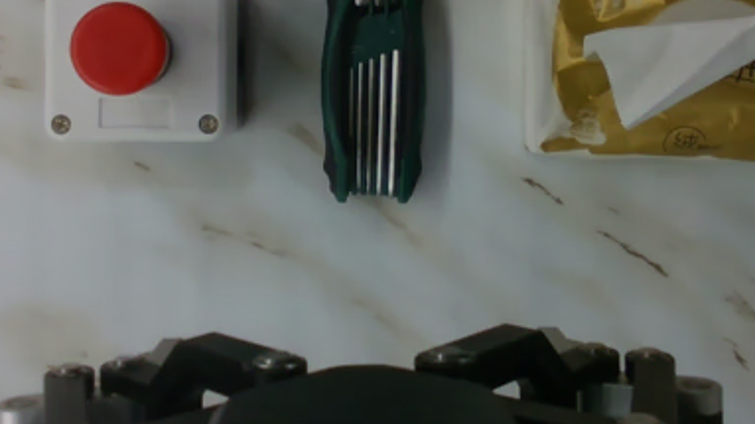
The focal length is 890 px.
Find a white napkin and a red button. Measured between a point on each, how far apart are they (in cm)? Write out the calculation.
White napkin: pixel (671, 58), depth ≈ 34.9 cm
Red button: pixel (119, 48), depth ≈ 32.2 cm
Offset in the image plane ≈ 20.8 cm
Depth offset = 34.9 - 32.2 = 2.7 cm
Distance = √(offset in the image plane² + depth offset²) = √(20.8² + 2.7²) = 21.0 cm
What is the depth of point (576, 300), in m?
0.422
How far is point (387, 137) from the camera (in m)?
0.401
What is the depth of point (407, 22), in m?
0.404
